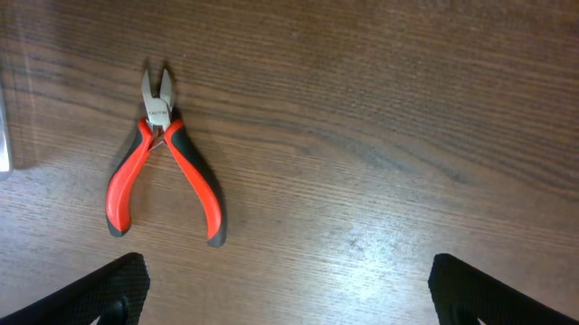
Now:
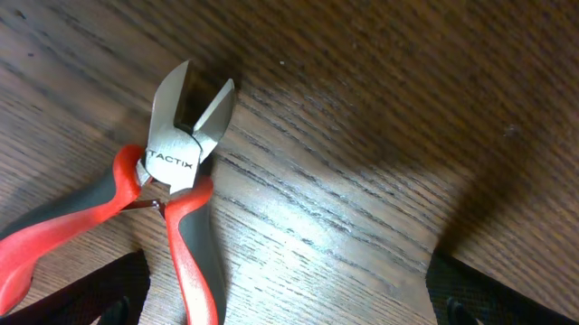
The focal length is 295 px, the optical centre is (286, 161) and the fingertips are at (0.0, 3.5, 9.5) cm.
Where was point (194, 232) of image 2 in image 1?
[180, 144]
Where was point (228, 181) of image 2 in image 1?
[191, 120]
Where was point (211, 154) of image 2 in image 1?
[175, 107]
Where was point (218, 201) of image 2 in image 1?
[191, 133]
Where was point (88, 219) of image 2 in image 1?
[136, 156]
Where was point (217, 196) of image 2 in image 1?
[189, 130]
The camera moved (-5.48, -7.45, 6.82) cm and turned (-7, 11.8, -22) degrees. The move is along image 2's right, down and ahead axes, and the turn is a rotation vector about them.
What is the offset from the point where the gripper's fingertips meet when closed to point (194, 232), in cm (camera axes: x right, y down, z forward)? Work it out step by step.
In image 1: (180, 144)
Lens distortion: small
With the camera's turn undone = (180, 144) rotated by (7, -11.8, 22) degrees = (127, 48)
Disparity in y = 48 - 232 = -184 px
Pixels from centre = 48 - 161 = -113 px
Depth = (focal length * move down - pixels from centre * move ahead) / disparity = (295 * (-7.45) - (-113) * 6.82) / (-184) = (-2197.75 - (-770.66)) / (-184) = -1427.09 / (-184) = 7.8 cm
Right of the camera = (x - centre x) * depth / focal length = (194 - 286) * 7.8 / 295 = -2.4 cm
Down from the camera = (y - centre y) * depth / focal length = (232 - 161) * 7.8 / 295 = 1.9 cm
Offset = (right, down, depth) - fingertips = (-2.4, 1.9, 7.8) - (0.0, 3.5, 9.5) = (-2.4, -1.6, -1.7) cm
Between the fingers? no
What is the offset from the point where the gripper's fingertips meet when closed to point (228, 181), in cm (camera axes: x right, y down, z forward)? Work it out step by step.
In image 1: (191, 120)
Lens distortion: small
With the camera's turn undone = (191, 120) rotated by (7, -11.8, 22) degrees = (148, 28)
Disparity in y = 28 - 181 = -153 px
Pixels from centre = 28 - 161 = -133 px
Depth = (focal length * move down - pixels from centre * move ahead) / disparity = (295 * (-7.45) - (-133) * 6.82) / (-153) = (-2197.75 - (-907.06)) / (-153) = -1290.69 / (-153) = 8.4 cm
Right of the camera = (x - centre x) * depth / focal length = (228 - 286) * 8.4 / 295 = -1.7 cm
Down from the camera = (y - centre y) * depth / focal length = (181 - 161) * 8.4 / 295 = 0.6 cm
Offset = (right, down, depth) - fingertips = (-1.7, 0.6, 8.4) - (0.0, 3.5, 9.5) = (-1.7, -2.9, -1.1) cm
Between the fingers? no
